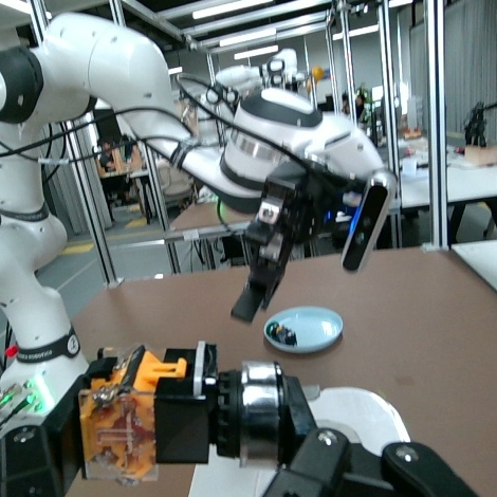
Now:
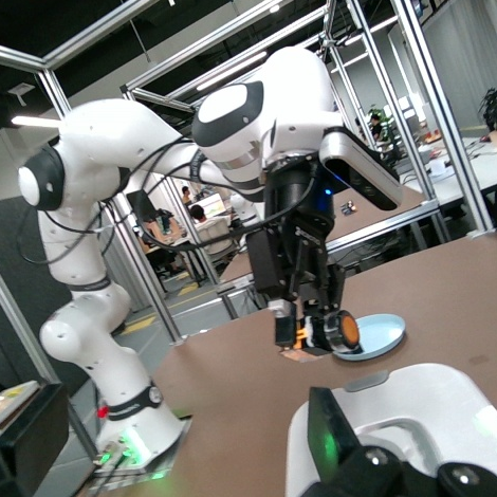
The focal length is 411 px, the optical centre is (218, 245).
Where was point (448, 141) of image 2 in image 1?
[434, 150]
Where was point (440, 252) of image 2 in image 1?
[393, 256]
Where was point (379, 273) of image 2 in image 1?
[329, 263]
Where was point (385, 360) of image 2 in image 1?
[316, 357]
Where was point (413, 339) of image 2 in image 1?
[348, 344]
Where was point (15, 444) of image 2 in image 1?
on the gripper
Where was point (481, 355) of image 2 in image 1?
[408, 377]
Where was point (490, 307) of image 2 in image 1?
[427, 327]
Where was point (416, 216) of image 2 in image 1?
hidden
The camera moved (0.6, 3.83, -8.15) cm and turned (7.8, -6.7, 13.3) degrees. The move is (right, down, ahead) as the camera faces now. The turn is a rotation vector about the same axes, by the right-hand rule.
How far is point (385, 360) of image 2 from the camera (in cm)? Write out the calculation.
Match in image 1: (316, 357)
Lens distortion: small
With the camera's turn undone = (316, 357) rotated by (-7.8, 6.7, -13.3) degrees = (406, 391)
Shift in y = 391 - 360 = 31 px
Pixels from centre = 391 - 245 = 146 px
Depth = (focal length * move down - pixels from centre * move ahead) / shift = (411 * 3.83 - 146 * (-8.15)) / 31 = (1574.13 - (-1189.9)) / 31 = 2764.03 / 31 = 89.2 cm
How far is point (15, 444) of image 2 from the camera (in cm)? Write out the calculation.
Match in image 1: it moves with the camera, so can't triangulate
Depth by eye ≈ 11.3 cm
